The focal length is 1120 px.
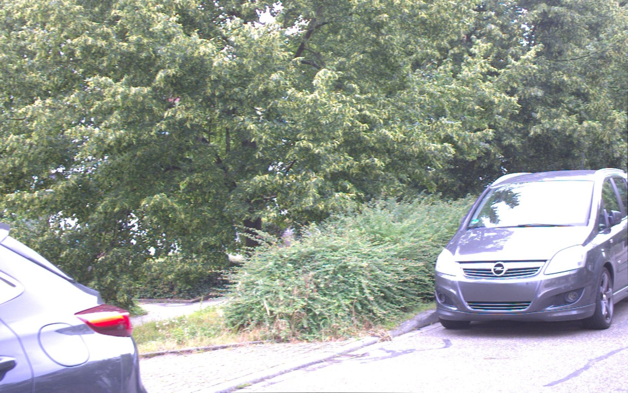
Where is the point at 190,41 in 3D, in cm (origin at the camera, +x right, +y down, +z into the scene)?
(-149, -184, 1374)

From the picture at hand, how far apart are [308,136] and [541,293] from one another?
461 cm

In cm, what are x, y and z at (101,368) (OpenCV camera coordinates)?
(-74, 61, 392)

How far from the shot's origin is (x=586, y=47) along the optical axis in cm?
2809

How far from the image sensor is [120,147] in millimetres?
14294

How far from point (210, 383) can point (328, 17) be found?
939 centimetres

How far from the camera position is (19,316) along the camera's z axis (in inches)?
149

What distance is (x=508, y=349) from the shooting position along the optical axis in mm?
10348

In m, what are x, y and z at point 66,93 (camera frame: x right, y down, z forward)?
(-3.85, -1.54, 17.56)

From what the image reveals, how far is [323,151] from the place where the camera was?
46.5 ft

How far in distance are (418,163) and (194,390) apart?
8.20 metres

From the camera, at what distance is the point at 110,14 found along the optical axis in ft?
49.9

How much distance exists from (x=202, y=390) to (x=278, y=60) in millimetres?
6461

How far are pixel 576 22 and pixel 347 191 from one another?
9601 mm

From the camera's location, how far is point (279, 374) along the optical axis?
9189mm

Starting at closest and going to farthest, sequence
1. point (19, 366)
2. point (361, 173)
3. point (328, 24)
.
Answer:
1. point (19, 366)
2. point (361, 173)
3. point (328, 24)

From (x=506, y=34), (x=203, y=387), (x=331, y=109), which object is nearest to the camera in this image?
(x=203, y=387)

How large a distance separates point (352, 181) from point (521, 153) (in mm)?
9110

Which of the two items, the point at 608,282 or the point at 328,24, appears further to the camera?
the point at 328,24

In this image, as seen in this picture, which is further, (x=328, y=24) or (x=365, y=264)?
(x=328, y=24)

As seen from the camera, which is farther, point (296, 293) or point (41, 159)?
point (41, 159)

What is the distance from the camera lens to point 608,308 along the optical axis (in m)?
11.0

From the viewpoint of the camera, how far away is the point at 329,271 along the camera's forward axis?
39.1 ft
